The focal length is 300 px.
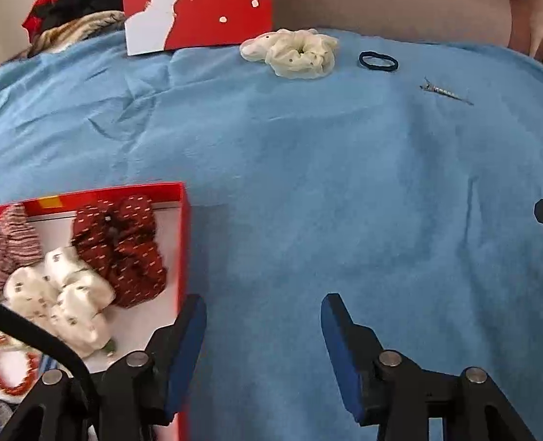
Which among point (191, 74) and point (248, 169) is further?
point (191, 74)

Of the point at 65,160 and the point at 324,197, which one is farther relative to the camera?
the point at 65,160

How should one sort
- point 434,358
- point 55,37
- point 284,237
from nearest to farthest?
point 434,358
point 284,237
point 55,37

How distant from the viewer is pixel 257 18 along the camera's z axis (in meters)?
0.37

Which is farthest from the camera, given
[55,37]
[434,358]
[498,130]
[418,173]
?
[55,37]

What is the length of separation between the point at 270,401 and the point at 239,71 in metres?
0.36

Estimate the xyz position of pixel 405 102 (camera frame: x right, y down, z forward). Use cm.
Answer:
(15.8, -13.8, 30.8)

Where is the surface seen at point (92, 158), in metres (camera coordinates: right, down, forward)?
(-0.188, -0.066, 0.270)

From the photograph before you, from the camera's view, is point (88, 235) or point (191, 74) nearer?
point (88, 235)

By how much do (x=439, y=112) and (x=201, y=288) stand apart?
328mm

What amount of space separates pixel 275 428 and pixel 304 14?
0.58m

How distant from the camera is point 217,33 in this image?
38.5cm

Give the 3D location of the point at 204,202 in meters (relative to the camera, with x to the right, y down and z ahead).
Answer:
(-0.055, -0.014, 0.240)

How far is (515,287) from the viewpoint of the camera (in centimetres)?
19.1

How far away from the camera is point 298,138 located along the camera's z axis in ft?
0.91

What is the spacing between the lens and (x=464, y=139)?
0.932 feet

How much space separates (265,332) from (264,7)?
427 millimetres

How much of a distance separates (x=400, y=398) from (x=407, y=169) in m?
0.24

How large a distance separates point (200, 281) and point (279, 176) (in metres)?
0.11

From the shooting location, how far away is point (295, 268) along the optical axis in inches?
8.24

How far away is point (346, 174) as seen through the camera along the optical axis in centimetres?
25.4

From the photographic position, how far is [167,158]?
0.875 ft

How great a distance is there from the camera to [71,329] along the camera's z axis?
0.14 meters
